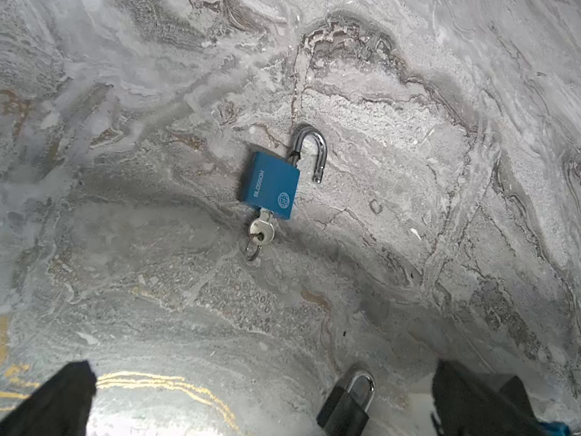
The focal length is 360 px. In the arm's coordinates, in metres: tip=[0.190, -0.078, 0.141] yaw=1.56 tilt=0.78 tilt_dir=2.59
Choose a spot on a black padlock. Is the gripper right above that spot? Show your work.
Black padlock: pixel (343, 417)
Spot straight below the gripper: (159, 312)
Error right in the image ~ 0.127 m
Error up in the image ~ -0.075 m
Image right, in the arm's axes = (cos(yaw), sin(yaw)) = (cos(1.56), sin(1.56)) = (0.011, 1.000)
Image up, in the arm's axes = (-sin(yaw), cos(yaw)) = (-1.000, 0.011)
Move = error right * image right + error up * image up = 0.127 * (0.011, 1.000) + (-0.075) * (-1.000, 0.011) = (0.076, 0.126) m
New position = tip + move = (0.190, -0.078) + (0.076, 0.126) = (0.266, 0.048) m
Distance to move = sqrt(0.076**2 + 0.126**2) = 0.147 m
Lined up (within 0.02 m)? 0.147 >= 0.02, so no
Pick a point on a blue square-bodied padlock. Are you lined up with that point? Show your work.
Blue square-bodied padlock: pixel (271, 186)
Spot straight below the gripper: (159, 312)
Error right in the image ~ 0.068 m
Error up in the image ~ 0.074 m
Image right, in the arm's axes = (cos(yaw), sin(yaw)) = (cos(1.56), sin(1.56)) = (0.011, 1.000)
Image up, in the arm's axes = (-sin(yaw), cos(yaw)) = (-1.000, 0.011)
Move = error right * image right + error up * image up = 0.068 * (0.011, 1.000) + 0.074 * (-1.000, 0.011) = (-0.073, 0.069) m
New position = tip + move = (0.190, -0.078) + (-0.073, 0.069) = (0.117, -0.009) m
Distance to move = sqrt((-0.073)**2 + 0.069**2) = 0.100 m
Lined up (within 0.02 m)? 0.100 >= 0.02, so no
